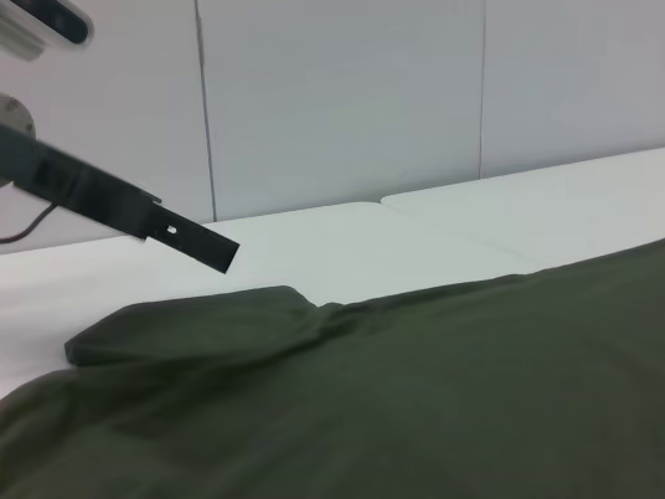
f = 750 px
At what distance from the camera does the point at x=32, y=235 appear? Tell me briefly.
The point at x=32, y=235 is at a depth of 0.804 m.
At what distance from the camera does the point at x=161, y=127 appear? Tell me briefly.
The point at x=161, y=127 is at a depth of 0.830 m.
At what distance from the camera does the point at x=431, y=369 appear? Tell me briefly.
The point at x=431, y=369 is at a depth of 0.477 m.
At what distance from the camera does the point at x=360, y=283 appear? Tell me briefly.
The point at x=360, y=283 is at a depth of 0.659 m.
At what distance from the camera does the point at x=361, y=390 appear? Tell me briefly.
The point at x=361, y=390 is at a depth of 0.453 m.
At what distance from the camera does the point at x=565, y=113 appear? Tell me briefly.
The point at x=565, y=113 is at a depth of 1.099 m.
